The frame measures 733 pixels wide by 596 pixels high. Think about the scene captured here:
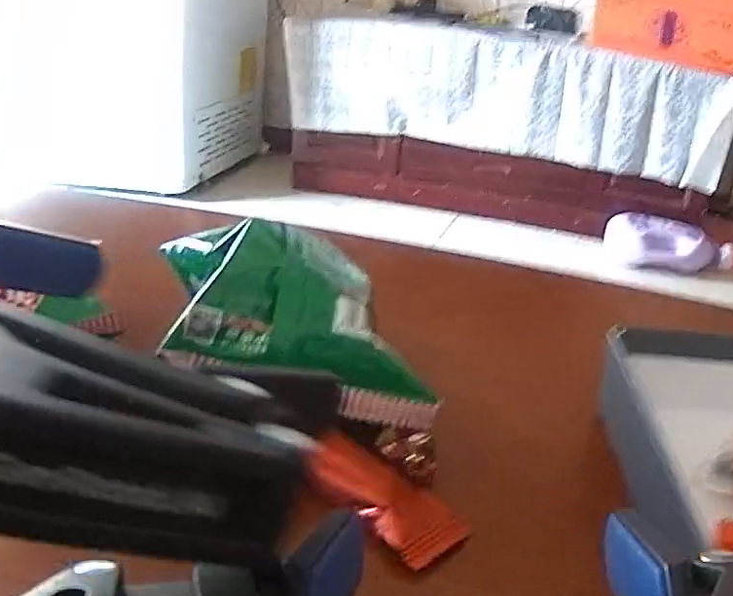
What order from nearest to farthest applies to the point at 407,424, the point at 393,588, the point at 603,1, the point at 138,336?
the point at 393,588 → the point at 407,424 → the point at 138,336 → the point at 603,1

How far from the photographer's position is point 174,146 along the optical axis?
80.24 inches

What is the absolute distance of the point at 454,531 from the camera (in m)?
0.253

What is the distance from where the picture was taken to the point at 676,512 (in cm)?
22.0

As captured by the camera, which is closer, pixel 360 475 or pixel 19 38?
pixel 360 475

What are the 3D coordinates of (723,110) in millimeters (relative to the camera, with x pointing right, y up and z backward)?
(884, 493, -1637)

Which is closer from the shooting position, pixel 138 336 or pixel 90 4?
pixel 138 336

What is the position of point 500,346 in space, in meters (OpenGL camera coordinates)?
(0.074, -0.026, -0.395)

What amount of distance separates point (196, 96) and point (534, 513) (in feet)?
6.531

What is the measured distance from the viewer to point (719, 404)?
33.1 cm

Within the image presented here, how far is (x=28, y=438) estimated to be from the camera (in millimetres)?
89

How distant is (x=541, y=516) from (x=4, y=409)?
22.5cm

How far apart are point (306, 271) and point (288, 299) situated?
18 mm

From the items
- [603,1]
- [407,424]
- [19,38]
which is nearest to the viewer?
[407,424]

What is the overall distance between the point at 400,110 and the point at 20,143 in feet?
4.204

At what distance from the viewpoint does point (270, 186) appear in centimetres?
222.9

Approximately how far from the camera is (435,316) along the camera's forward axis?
426 mm

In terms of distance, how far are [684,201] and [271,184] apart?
1234 mm

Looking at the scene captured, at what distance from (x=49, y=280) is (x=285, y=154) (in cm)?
245.6

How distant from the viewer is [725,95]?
1620mm

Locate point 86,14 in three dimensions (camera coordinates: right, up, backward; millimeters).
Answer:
(-858, 846, -1939)

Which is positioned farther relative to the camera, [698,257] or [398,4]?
[398,4]

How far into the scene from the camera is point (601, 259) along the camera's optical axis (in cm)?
181.1
